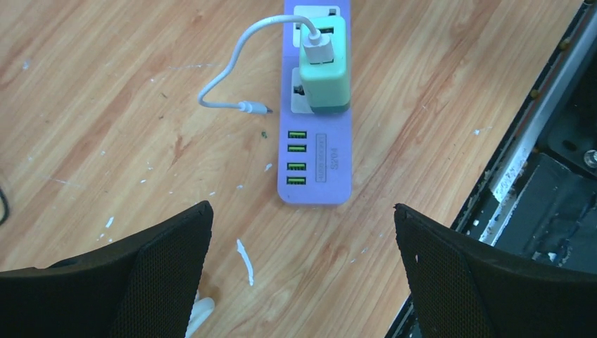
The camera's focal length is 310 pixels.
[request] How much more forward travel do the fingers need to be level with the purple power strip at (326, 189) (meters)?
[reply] Roughly 0.037 m ahead of the tips.
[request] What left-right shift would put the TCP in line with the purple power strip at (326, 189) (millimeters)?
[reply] Just about 15 mm right.
